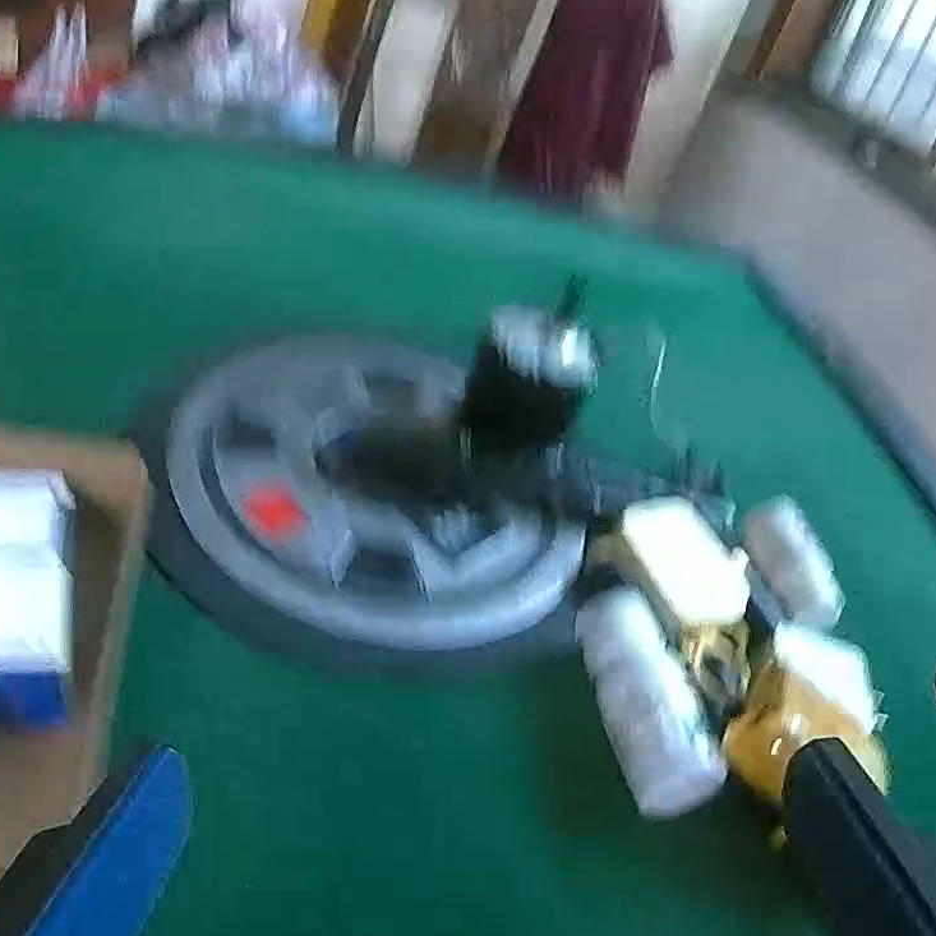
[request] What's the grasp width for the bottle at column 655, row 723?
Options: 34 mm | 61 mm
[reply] 34 mm
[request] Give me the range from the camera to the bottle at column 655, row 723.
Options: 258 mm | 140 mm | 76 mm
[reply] 258 mm
